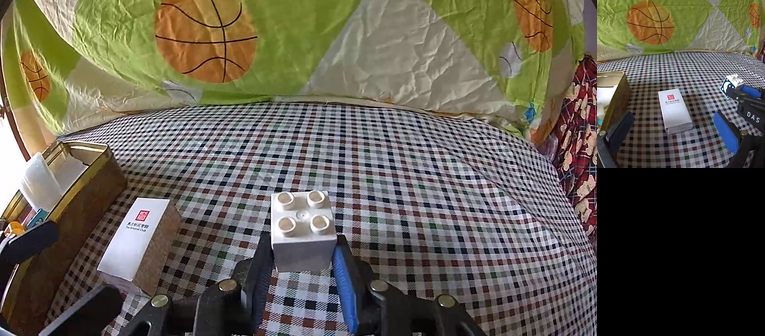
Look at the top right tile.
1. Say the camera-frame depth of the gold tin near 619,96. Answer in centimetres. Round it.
14
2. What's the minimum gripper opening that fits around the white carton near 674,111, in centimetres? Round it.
4
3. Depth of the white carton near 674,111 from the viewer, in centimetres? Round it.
15
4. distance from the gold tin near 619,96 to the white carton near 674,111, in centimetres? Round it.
10
